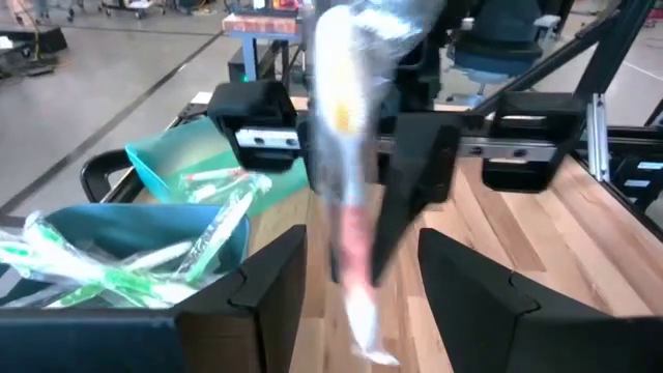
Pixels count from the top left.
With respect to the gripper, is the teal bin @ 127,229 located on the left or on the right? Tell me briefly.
The teal bin @ 127,229 lies to the gripper's left.
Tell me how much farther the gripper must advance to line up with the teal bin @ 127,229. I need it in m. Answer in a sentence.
In the gripper's forward direction, the gap from the tips to the teal bin @ 127,229 measures 0.217 m.
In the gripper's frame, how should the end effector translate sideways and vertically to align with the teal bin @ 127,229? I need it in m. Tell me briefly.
Shift 0.227 m to the left and 0.104 m down.
